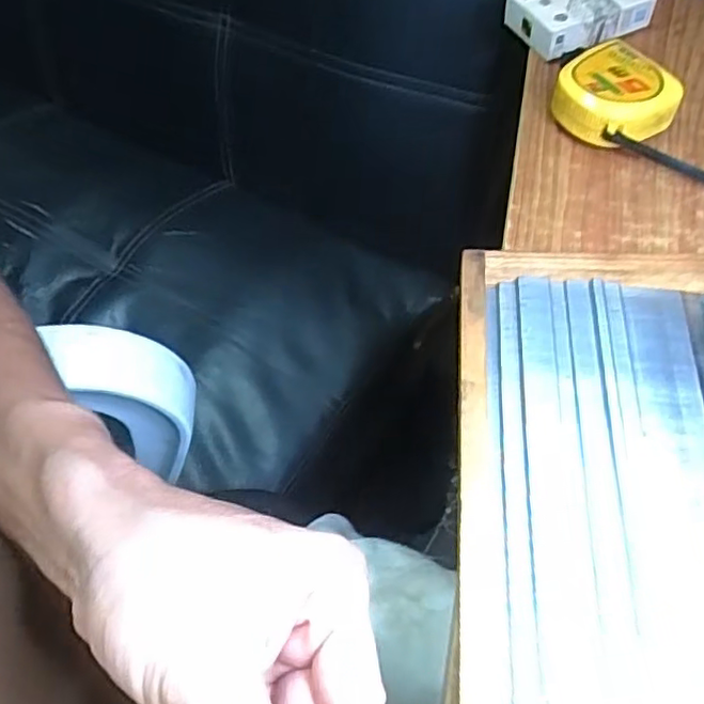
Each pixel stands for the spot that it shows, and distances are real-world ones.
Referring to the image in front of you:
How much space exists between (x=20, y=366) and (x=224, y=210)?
0.622 meters

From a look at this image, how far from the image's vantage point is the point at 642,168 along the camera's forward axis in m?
0.395

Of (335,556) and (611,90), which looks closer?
(335,556)

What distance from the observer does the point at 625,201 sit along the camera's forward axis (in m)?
0.383

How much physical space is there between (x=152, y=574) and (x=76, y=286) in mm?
703

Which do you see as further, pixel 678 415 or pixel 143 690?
pixel 678 415

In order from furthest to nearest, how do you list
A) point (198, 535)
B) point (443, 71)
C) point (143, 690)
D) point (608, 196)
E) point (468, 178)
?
point (468, 178)
point (443, 71)
point (608, 196)
point (198, 535)
point (143, 690)

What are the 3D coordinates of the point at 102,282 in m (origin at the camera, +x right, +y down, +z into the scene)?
(-0.313, -0.088, 0.839)

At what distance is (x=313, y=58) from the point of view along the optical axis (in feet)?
2.508

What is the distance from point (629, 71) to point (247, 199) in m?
0.601

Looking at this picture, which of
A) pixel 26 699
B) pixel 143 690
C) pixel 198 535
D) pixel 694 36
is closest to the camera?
pixel 143 690

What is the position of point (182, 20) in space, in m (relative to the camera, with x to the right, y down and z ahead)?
(-0.214, -0.419, 0.832)

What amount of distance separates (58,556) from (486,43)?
58.9 cm

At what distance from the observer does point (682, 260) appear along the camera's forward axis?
12.88 inches

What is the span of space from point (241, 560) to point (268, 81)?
76.1cm

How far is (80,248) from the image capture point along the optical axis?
874mm

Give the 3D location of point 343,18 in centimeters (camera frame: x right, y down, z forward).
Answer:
(-1.0, -38.8, 75.7)

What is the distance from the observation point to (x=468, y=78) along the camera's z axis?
0.674 meters

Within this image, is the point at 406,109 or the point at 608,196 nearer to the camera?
the point at 608,196

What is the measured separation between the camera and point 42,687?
0.283m

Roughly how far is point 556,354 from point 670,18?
319 mm

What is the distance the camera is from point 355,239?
82.8 centimetres

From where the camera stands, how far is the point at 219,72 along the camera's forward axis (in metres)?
0.880
